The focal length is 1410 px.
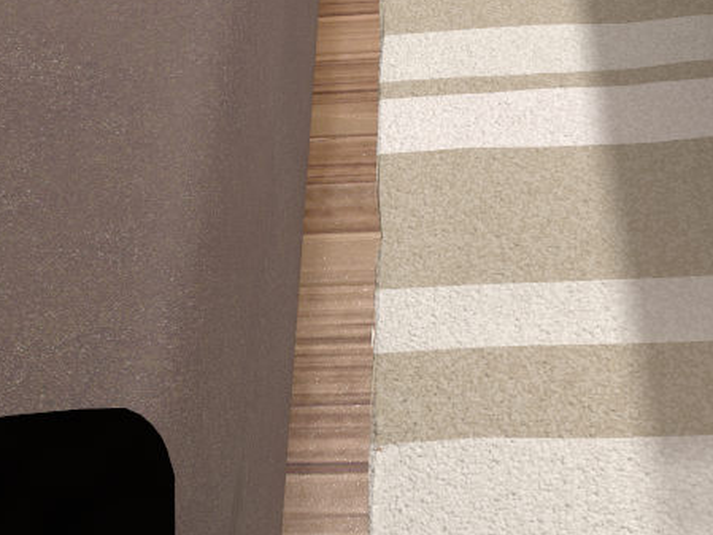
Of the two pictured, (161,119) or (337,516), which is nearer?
(161,119)

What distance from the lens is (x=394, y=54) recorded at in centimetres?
193

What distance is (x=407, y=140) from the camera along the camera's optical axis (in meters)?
1.81

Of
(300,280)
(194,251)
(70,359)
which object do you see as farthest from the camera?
(300,280)

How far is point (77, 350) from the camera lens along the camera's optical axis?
90 cm

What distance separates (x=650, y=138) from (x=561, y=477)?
51 cm

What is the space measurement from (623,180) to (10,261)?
966 millimetres

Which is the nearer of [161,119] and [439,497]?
[161,119]

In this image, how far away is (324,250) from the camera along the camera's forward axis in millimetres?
1699

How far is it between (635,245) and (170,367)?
0.87 m

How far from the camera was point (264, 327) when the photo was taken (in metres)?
1.30

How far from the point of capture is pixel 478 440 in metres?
1.49

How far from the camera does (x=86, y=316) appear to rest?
3.01 feet

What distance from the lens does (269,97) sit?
131cm

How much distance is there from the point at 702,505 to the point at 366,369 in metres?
0.38

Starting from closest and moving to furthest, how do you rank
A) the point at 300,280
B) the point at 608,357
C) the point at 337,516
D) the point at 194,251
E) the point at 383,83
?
the point at 194,251
the point at 337,516
the point at 608,357
the point at 300,280
the point at 383,83

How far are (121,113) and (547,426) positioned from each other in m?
0.65

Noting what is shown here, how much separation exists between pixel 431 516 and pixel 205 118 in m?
0.56

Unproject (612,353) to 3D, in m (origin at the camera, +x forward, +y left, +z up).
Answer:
(1.55, -0.27, -0.09)

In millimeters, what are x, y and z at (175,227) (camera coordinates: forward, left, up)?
(978, 126, 27)

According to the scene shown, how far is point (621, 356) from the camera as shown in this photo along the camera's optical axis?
155cm

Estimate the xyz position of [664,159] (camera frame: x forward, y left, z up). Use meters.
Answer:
(1.75, -0.38, 0.13)

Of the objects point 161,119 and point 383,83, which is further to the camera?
point 383,83
